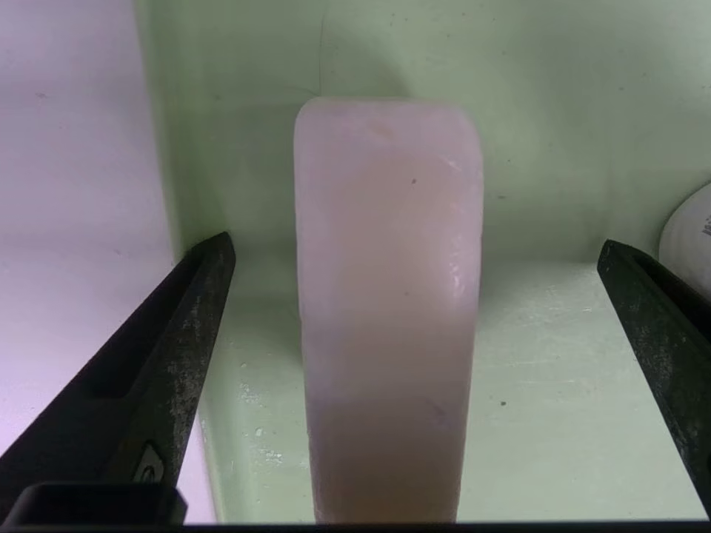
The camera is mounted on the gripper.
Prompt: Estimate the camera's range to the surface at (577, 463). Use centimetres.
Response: I'd estimate 15.6cm.

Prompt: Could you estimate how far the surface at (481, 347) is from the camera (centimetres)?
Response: The camera is 14.1cm from the surface at (481, 347).

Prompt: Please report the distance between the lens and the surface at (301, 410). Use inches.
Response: Estimated at 5.9in.

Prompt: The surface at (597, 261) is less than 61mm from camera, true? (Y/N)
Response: N

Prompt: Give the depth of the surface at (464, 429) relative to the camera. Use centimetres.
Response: Around 8.3cm.

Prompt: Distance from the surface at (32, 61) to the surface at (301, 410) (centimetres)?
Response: Somewhere around 11.7cm.

